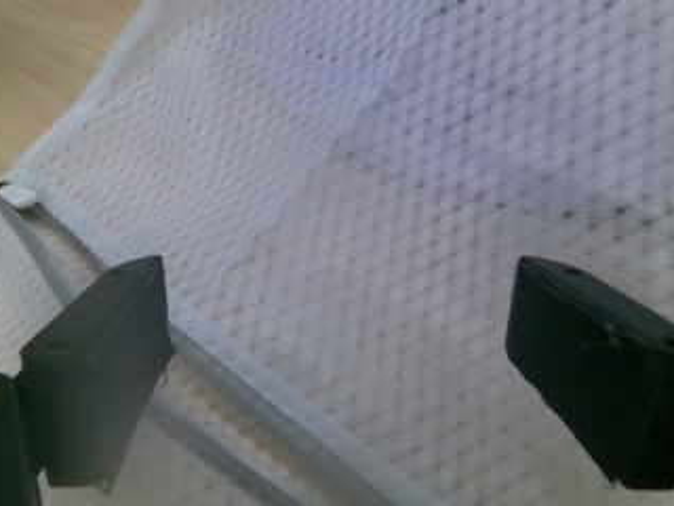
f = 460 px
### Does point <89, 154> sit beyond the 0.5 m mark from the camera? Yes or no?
no

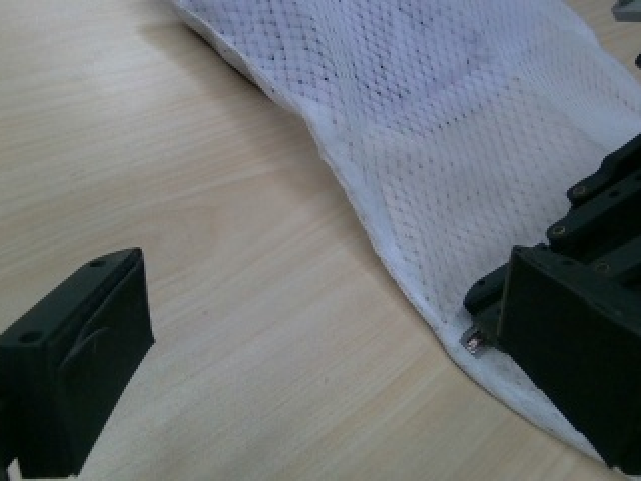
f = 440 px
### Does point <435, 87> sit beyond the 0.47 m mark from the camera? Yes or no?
no

